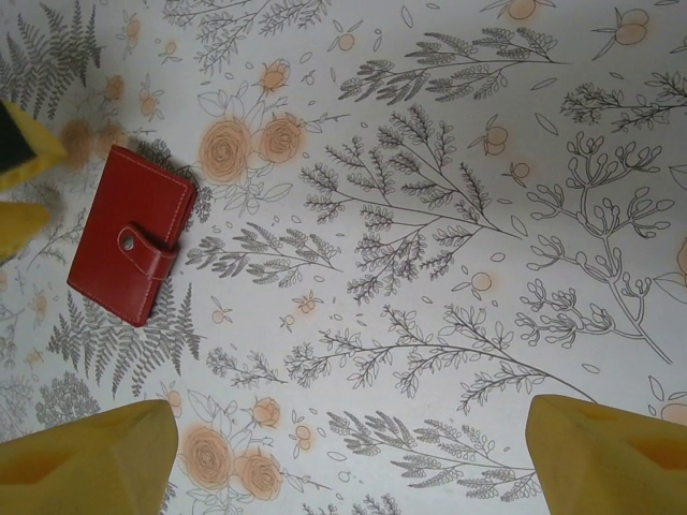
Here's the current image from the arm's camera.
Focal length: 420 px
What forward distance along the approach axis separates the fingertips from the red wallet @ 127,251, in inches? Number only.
6.9

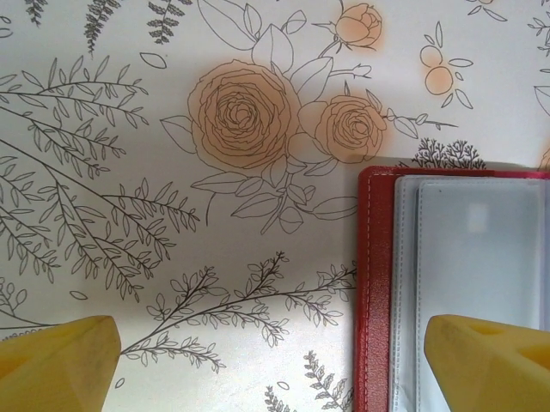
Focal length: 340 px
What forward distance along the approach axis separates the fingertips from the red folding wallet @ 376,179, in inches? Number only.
1.8

